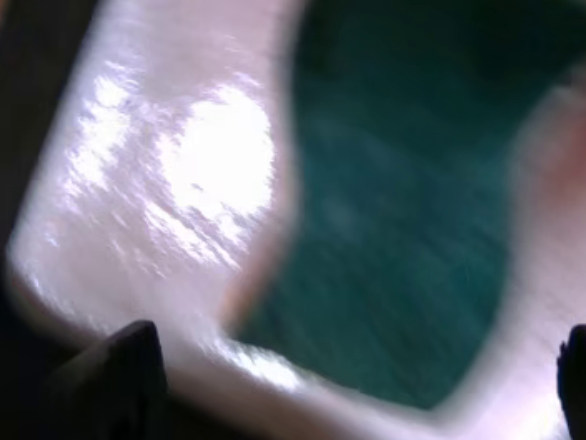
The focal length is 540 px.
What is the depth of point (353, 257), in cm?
15.7
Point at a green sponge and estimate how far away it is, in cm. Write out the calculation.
Position in the image: (418, 194)
Edges: (293, 117), (513, 215)
Size in the image = √((513 - 293)² + (215 - 117)²) = 241 px
True size ≈ 6.6 cm
Depth = focal length × true size / size in the image = 540 × 6.6 / 241 = 14.8 cm
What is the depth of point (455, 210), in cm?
15.1
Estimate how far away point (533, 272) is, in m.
0.155
